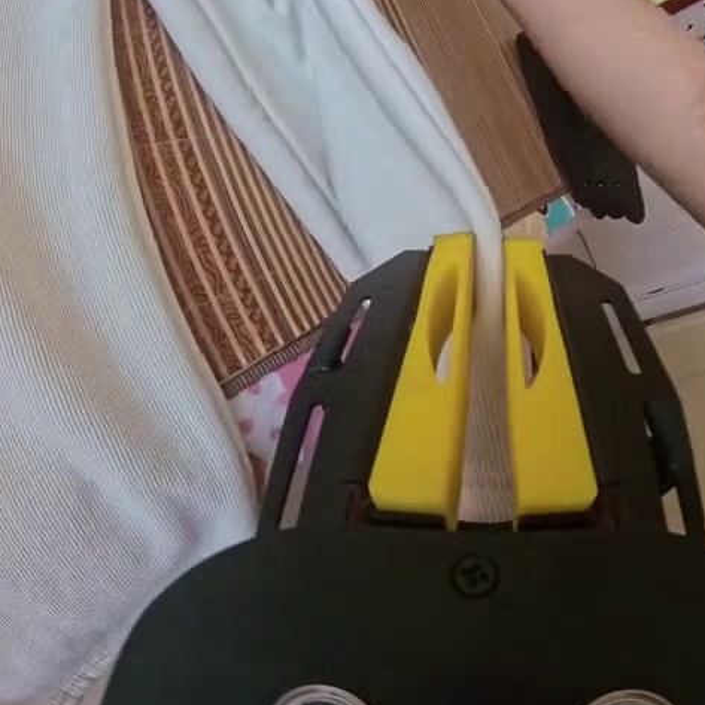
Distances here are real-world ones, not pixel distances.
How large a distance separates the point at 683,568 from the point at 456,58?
1.978ft

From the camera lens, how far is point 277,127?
237 millimetres

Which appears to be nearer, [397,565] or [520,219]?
[397,565]

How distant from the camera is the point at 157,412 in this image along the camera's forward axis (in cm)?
19.0

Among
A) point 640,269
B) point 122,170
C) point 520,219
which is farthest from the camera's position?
point 640,269

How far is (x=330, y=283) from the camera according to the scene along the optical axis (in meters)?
0.271

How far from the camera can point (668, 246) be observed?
1.910 meters

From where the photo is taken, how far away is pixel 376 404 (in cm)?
8.3

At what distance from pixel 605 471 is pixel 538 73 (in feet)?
2.614

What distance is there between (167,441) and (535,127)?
68.4 cm

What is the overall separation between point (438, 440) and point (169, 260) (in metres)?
0.195

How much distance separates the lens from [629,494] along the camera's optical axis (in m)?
0.058

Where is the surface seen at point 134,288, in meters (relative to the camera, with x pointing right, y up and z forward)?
(-0.103, 0.024, 0.190)

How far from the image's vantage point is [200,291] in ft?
0.744

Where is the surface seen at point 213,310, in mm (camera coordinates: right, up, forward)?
(-76, 20, 230)

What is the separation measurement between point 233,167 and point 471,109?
1.211ft

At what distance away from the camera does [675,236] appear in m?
1.856

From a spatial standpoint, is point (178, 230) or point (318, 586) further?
point (178, 230)

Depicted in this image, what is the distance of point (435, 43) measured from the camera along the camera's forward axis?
0.436 m

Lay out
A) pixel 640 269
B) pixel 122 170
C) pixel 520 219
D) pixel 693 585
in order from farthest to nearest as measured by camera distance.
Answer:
1. pixel 640 269
2. pixel 520 219
3. pixel 122 170
4. pixel 693 585

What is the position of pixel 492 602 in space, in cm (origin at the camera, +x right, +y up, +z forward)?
(1.5, -3.4, 5.0)

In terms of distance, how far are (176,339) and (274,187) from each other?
11.9 cm

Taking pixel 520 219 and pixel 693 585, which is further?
pixel 520 219
